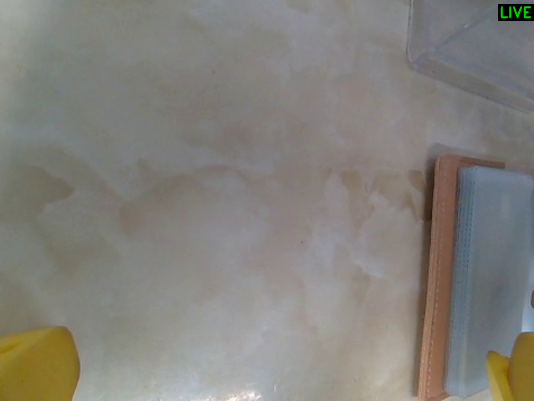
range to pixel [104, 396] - 4.4in
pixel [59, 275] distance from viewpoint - 4.1in
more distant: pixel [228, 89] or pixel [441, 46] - pixel [441, 46]
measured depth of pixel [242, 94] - 5.1in
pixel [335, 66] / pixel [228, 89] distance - 1.7in
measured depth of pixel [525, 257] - 8.1in
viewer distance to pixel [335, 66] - 5.8in
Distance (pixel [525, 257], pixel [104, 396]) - 7.5in
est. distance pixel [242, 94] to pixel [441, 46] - 3.9in
